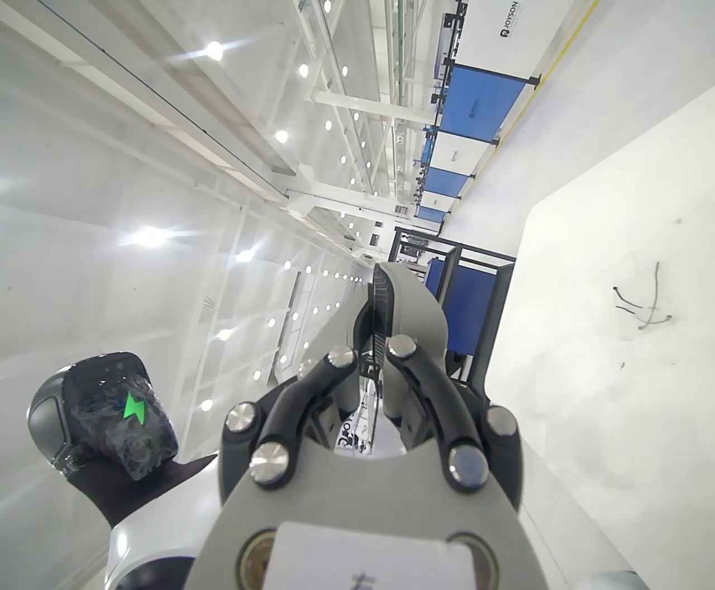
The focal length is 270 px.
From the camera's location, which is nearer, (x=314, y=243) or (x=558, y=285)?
(x=558, y=285)

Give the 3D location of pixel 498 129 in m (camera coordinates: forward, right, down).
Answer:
(3.897, 1.982, -2.274)

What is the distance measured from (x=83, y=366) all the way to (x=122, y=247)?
3.24 metres

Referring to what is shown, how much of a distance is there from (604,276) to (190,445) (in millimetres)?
5713

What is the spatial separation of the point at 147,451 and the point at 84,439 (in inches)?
3.54

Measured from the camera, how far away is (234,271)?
14.530ft

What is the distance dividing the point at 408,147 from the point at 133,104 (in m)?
4.56

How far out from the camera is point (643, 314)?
13.98 inches

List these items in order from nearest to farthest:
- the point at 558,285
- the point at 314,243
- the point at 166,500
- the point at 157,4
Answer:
the point at 166,500, the point at 558,285, the point at 157,4, the point at 314,243

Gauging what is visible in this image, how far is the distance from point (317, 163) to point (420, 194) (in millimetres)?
2267

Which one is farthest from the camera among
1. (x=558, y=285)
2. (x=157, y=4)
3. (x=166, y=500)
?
(x=157, y=4)

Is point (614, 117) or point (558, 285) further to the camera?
point (614, 117)

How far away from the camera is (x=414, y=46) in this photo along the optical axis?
4.42 meters

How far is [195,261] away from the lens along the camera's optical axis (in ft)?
11.91

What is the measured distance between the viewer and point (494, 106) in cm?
359.0

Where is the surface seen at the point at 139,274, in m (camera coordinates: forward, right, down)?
(2.983, -2.617, -0.112)

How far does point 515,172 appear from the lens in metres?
3.13

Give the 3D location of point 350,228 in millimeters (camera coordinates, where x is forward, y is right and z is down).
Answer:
(5962, -276, -1228)

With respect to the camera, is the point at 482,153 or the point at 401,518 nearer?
the point at 401,518

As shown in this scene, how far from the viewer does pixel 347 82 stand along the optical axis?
4.80m

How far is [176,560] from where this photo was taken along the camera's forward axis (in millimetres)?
277

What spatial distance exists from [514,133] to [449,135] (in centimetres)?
94.5

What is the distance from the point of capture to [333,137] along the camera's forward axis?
5686 mm
